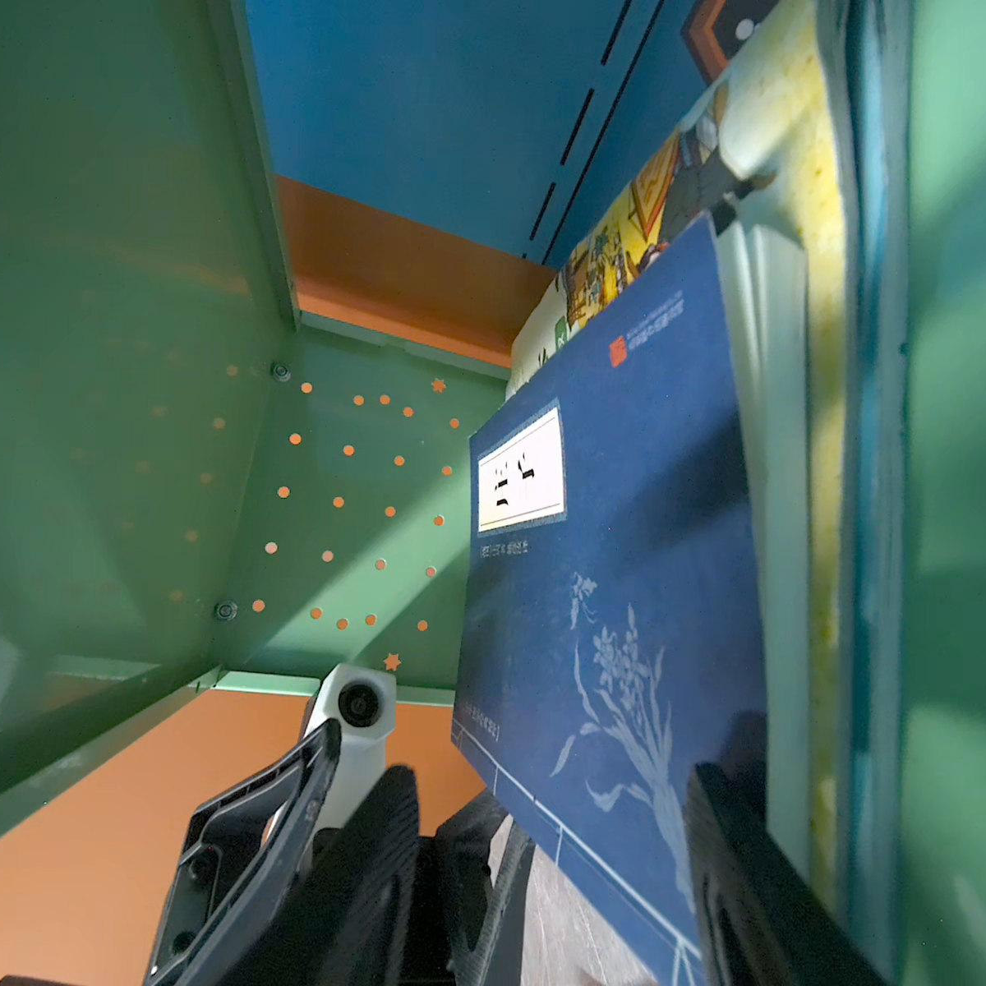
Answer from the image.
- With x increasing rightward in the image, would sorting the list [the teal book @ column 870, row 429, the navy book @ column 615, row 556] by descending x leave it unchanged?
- yes
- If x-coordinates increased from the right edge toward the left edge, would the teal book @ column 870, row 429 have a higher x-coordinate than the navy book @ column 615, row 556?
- no
